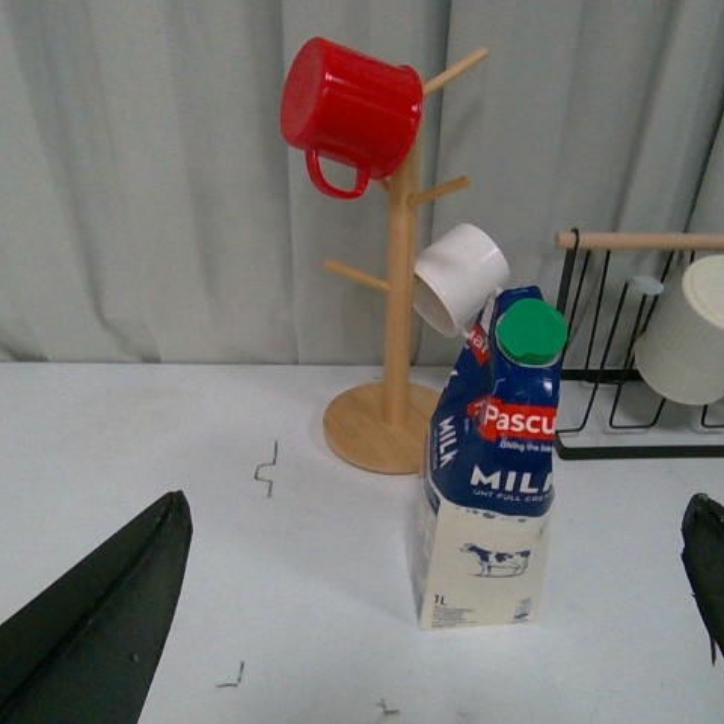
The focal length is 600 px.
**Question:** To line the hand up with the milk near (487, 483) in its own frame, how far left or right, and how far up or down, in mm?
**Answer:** 48 millimetres right, 123 millimetres down

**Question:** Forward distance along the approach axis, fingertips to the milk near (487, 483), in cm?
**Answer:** 14.8 centimetres

